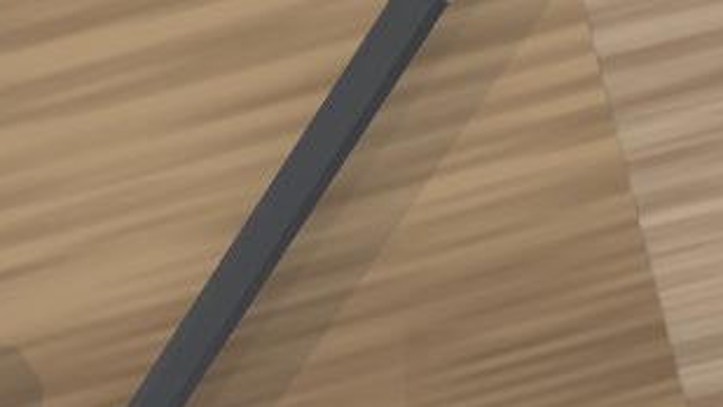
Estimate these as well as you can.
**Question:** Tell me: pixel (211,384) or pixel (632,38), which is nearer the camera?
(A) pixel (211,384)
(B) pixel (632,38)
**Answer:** B

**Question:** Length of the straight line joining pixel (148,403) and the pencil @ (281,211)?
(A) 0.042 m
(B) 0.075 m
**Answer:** A

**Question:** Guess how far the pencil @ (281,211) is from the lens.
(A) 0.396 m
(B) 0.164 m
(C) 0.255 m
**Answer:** B

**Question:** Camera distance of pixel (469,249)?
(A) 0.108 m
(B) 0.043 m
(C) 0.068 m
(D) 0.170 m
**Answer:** D

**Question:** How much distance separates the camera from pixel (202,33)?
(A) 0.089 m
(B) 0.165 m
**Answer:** B

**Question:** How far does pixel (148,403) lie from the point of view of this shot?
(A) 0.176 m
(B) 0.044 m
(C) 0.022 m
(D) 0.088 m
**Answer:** A

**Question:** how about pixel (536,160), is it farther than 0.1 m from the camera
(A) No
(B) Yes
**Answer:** B

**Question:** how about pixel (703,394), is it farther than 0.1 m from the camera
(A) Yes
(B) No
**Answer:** A

